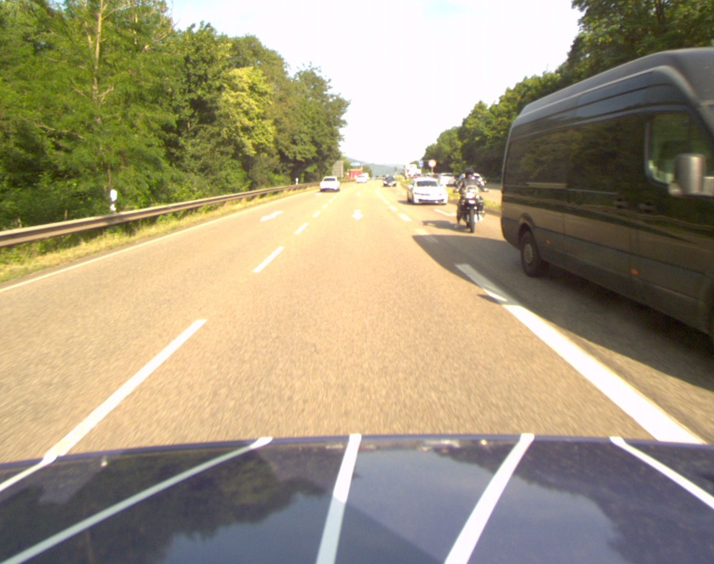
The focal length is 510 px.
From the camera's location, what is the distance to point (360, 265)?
385 inches

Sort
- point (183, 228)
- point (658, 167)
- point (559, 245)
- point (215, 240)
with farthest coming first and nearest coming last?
point (183, 228), point (215, 240), point (559, 245), point (658, 167)

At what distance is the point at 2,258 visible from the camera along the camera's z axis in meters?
9.73

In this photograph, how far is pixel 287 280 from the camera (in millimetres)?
8689

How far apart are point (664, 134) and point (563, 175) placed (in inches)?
75.0

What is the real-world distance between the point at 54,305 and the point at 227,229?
386 inches

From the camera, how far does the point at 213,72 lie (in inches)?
998

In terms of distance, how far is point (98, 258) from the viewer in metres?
11.6

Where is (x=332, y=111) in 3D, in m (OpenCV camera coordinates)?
(-3.66, -24.07, 69.60)

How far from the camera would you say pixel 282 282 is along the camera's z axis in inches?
334

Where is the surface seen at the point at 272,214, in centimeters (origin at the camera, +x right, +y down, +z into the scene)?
(-392, -312, 2315)

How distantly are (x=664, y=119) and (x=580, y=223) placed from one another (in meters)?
1.66

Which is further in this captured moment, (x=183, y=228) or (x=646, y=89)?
(x=183, y=228)

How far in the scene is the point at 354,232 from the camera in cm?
1564

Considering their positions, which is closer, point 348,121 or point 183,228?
point 183,228

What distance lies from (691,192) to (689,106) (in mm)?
916

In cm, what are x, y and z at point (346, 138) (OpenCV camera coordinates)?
(-179, -2177, 7526)

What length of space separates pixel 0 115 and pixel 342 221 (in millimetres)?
19546

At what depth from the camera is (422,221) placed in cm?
1809

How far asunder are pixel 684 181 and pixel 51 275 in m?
10.3

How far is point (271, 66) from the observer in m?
52.4

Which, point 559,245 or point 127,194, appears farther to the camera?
point 127,194

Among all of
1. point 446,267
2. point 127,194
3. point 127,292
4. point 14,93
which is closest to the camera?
point 127,292
